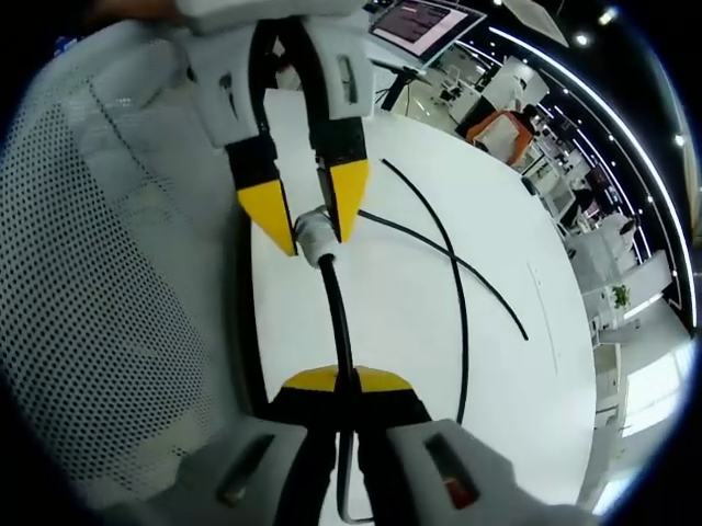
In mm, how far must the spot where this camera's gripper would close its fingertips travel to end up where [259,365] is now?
100

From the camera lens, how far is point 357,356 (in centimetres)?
20.7

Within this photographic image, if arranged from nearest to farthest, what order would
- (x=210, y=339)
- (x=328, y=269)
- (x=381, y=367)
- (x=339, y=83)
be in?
1. (x=339, y=83)
2. (x=328, y=269)
3. (x=210, y=339)
4. (x=381, y=367)

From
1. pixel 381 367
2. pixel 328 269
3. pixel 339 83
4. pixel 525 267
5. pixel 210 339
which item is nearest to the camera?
pixel 339 83

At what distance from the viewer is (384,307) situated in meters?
0.24

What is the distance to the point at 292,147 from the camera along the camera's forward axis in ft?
0.97

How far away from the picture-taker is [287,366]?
18.0cm

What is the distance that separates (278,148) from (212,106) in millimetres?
251

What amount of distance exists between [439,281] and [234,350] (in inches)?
9.89

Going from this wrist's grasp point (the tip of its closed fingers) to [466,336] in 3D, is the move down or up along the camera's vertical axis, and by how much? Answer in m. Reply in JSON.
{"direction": "down", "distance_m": 0.033}

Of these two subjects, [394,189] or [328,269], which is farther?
[394,189]

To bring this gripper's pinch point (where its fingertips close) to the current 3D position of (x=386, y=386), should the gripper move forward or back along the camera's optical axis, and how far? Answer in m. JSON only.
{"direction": "back", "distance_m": 0.040}

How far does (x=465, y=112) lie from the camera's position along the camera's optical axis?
3038mm

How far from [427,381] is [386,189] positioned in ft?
0.87

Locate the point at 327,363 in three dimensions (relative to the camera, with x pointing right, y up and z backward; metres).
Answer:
(-0.022, -0.088, -0.194)

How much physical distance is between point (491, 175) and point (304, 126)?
1.848ft

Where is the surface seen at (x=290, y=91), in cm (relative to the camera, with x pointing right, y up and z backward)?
(-13.1, 36.8, -37.7)

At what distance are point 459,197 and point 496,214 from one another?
0.14m

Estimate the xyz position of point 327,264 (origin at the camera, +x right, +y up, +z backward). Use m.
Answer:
(-0.012, 0.000, -0.109)

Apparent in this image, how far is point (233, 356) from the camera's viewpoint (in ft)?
0.55

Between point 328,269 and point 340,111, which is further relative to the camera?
point 328,269

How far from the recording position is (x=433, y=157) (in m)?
0.45

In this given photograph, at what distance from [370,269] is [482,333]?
19.0 centimetres

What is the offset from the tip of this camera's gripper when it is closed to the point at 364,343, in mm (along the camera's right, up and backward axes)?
(8, -14, -90)

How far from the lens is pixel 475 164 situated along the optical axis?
0.55m

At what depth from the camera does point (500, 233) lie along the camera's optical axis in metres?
0.43
